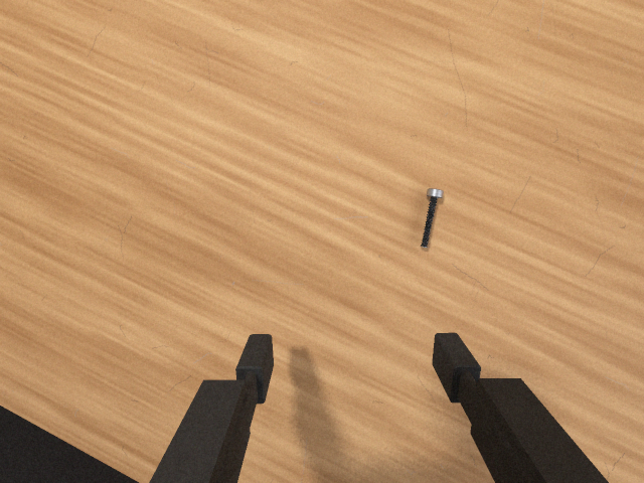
(1) So how far away from us is the bolt at (432,205) in this picture (centimeters)? Just the number.
Solution: 15.2
(2) Which of the two, the spot at (100,476) or the spot at (642,307), is further from the camera?
Solution: spot at (100,476)
(3) Is the spot at (227,272) less than 40 cm from the camera?
Solution: yes
(4) What is the direct line distance between the bolt at (432,205) and the spot at (53,78) (centimeters)? Just the number.
Solution: 21.5
(5) Give me the depth of the spot at (171,94). Measure in centimeters. Just the number.
Solution: 16.8
(6) Tell me the distance from the viewpoint to the spot at (564,413). Measure in centimeters. Just the number.
Solution: 15.6
(7) For this image, is the spot at (279,30) less than 8 cm away from the camera?
Solution: no
